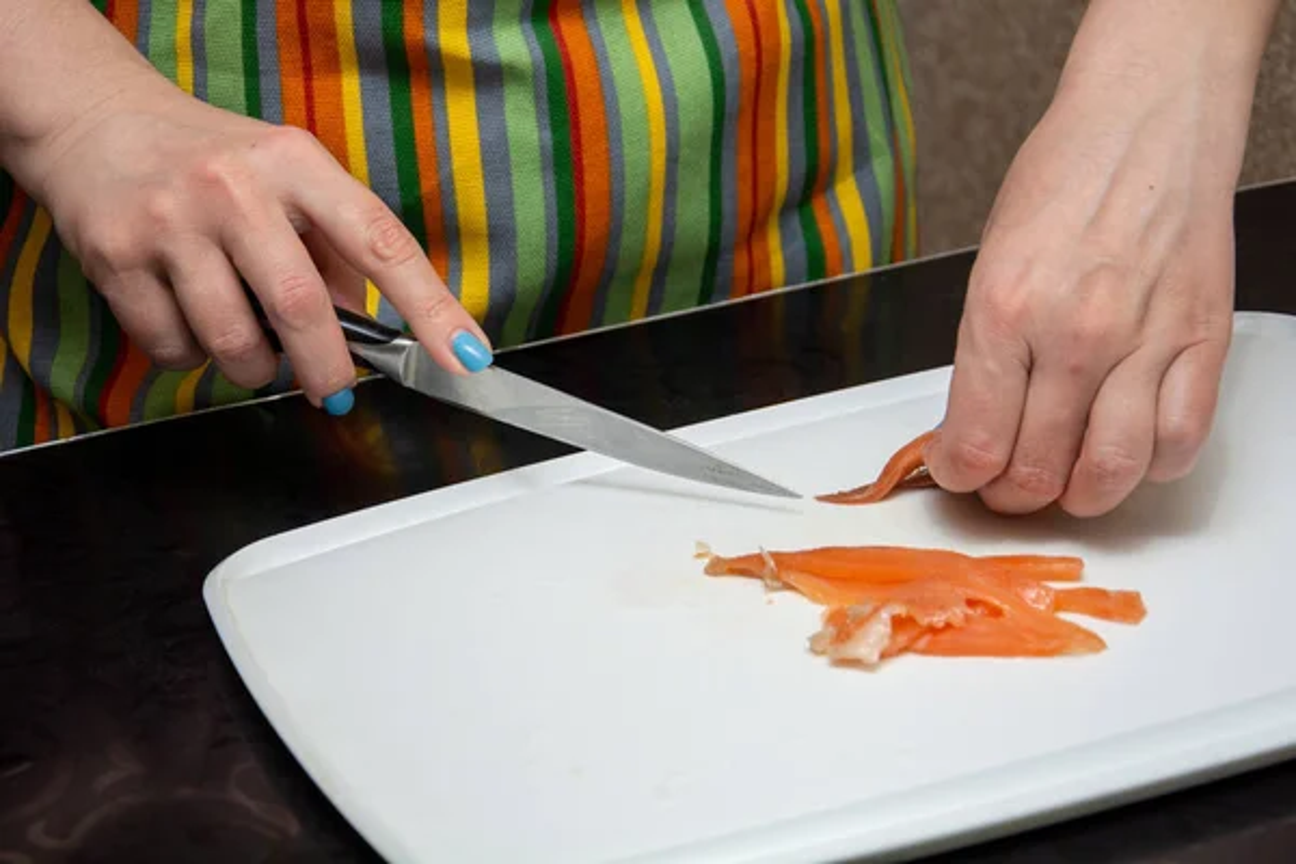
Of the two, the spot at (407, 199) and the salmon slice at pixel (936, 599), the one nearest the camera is the salmon slice at pixel (936, 599).
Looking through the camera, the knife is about 35.1 inches away.
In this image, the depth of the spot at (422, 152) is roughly 38.7 inches.
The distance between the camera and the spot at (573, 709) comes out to 30.4 inches.
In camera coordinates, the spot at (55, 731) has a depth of 31.0 inches.
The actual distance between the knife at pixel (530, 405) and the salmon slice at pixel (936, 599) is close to 6.7 inches.
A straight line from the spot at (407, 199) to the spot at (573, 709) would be 11.1 inches long.
